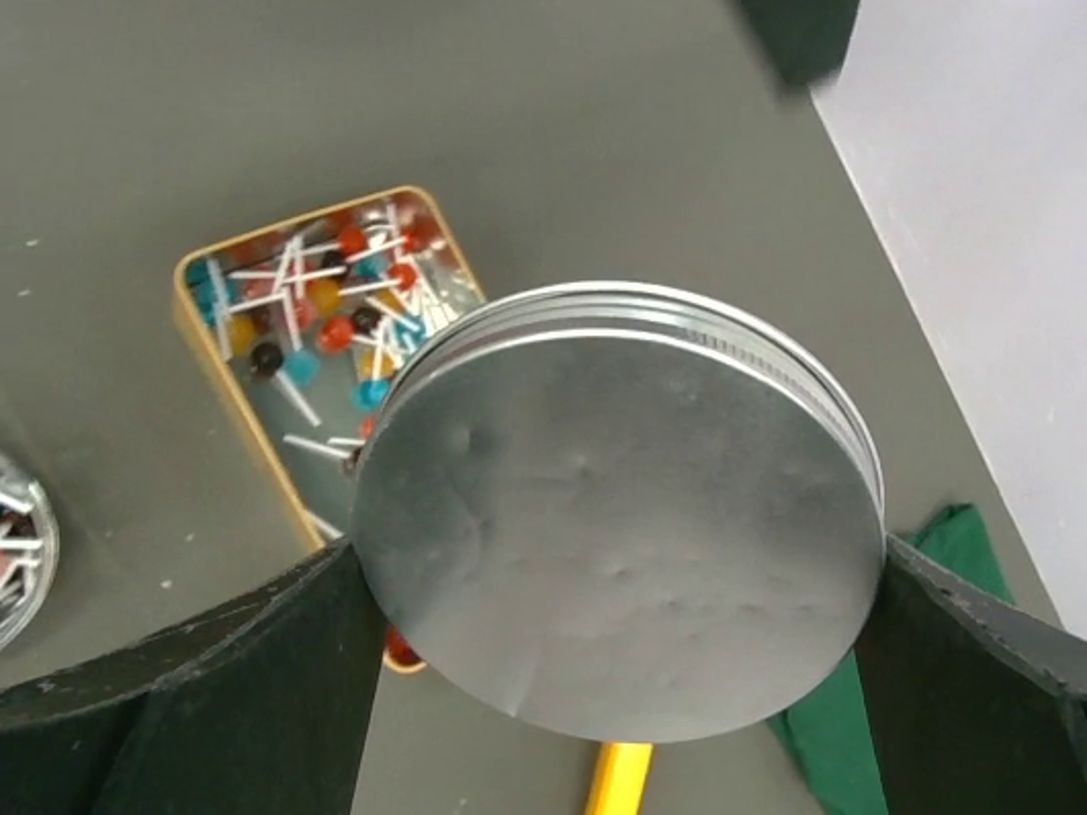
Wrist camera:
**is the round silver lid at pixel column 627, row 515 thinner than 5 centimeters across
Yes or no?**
no

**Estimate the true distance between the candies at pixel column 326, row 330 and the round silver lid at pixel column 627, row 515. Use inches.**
approximately 11.8 inches

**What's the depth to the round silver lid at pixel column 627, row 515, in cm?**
approximately 11.4 centimeters

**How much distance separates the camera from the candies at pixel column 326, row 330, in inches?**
approximately 14.6 inches

